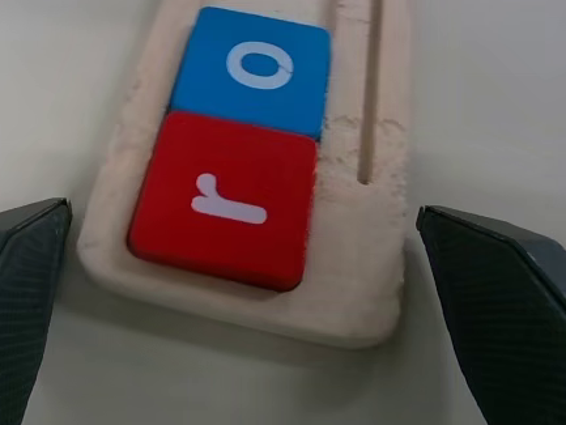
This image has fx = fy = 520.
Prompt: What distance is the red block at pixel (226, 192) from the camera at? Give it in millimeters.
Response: 89 millimeters.

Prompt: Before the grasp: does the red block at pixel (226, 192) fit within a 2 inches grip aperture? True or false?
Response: True.

